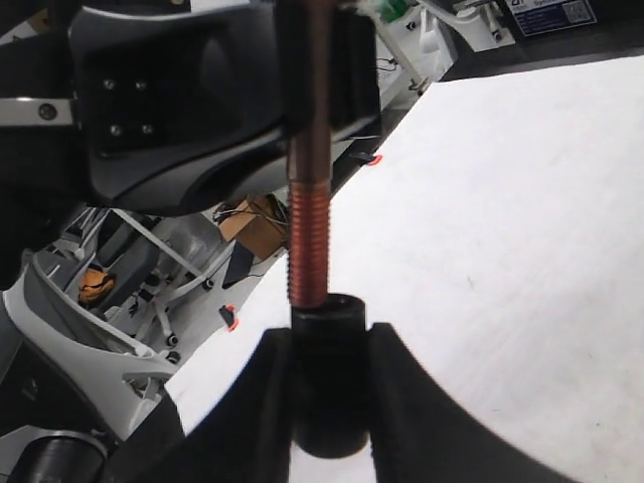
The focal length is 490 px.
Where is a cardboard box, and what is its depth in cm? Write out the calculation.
Location: (254, 226)
Edges: (237, 208), (275, 251)
Size in pixels = √((275 − 237)² + (251 − 208)²) = 57 px
Actual size ≈ 28.1 cm
Depth = focal length × actual size ÷ size in pixels = 490 × 28.1 ÷ 57 = 241.6 cm
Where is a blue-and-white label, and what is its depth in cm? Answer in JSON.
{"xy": [537, 15], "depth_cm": 67.3}
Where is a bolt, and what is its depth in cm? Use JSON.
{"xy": [47, 111], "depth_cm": 14.8}
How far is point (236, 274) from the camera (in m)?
2.635
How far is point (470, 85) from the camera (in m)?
0.671
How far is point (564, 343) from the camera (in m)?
0.333
